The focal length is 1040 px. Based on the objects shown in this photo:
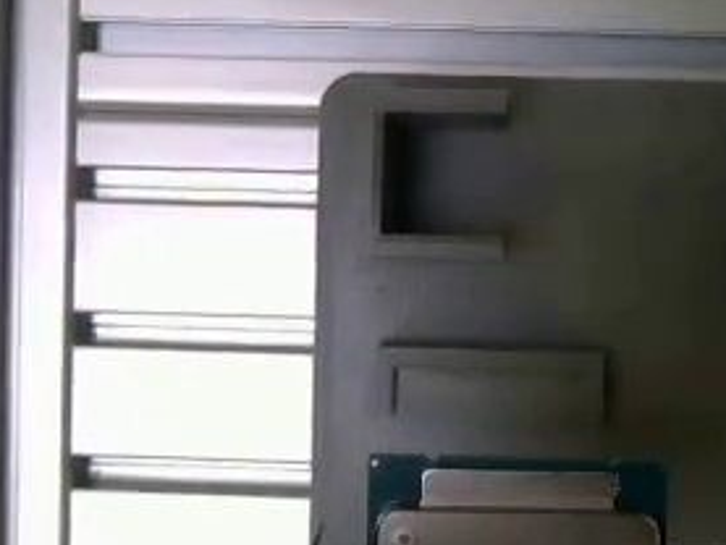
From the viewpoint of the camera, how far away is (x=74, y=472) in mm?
292

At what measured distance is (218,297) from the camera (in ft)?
0.937

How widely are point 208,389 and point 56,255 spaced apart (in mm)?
55

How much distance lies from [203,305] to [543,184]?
3.84 inches

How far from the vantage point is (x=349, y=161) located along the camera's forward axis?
0.894ft

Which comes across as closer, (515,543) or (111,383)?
(515,543)

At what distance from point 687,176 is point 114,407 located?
0.167 m

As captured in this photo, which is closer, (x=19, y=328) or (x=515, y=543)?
(x=515, y=543)

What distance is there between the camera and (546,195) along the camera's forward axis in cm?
27.0

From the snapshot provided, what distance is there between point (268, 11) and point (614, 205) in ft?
0.349

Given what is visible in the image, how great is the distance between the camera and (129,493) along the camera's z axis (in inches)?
11.39

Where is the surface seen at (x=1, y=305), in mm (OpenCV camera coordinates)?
(-99, 9, 291)

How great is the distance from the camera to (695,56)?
0.272 m

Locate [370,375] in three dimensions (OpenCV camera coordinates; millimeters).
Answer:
(2, 27, 273)

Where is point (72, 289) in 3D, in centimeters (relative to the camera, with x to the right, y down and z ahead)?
(-7.9, 0.5, 29.0)

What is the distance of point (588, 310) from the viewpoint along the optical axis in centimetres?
27.0

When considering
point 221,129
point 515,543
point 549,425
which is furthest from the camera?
point 221,129

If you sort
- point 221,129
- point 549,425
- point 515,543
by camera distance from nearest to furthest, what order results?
point 515,543
point 549,425
point 221,129

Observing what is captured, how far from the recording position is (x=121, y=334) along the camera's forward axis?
0.949ft

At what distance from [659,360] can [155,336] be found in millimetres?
136

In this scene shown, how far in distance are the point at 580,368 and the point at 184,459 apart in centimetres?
11.1

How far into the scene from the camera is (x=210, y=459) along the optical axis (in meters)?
0.288

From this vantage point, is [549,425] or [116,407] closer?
[549,425]
